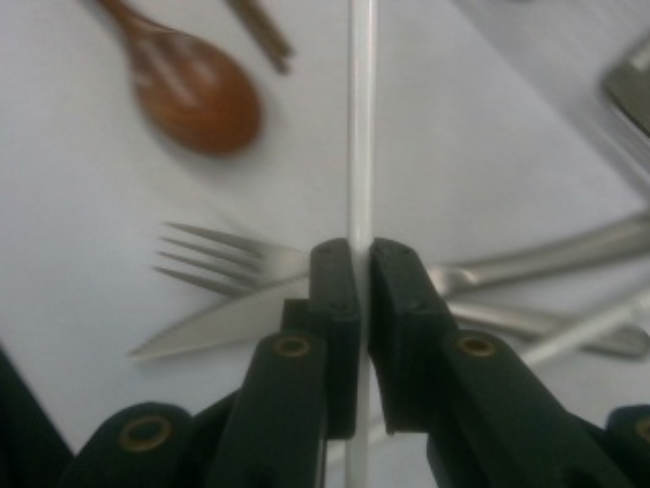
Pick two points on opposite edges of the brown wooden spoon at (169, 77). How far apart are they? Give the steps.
Real size ≈ 3.5 cm
Opposite edges: (147, 108), (199, 38)
Size in the image = √((199 − 147)² + (108 − 38)²) = 87 px
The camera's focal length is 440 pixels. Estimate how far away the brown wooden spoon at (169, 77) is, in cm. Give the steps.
Distance from the camera = focal length × real size ÷ size in the image = 440 × 3.5 ÷ 87 = 17.7 cm
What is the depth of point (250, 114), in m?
0.17
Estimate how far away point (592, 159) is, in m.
0.19
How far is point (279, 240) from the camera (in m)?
0.18
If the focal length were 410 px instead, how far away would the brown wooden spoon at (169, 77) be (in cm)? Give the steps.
Distance from the camera = focal length × real size ÷ size in the image = 410 × 3.5 ÷ 87 = 16.5 cm
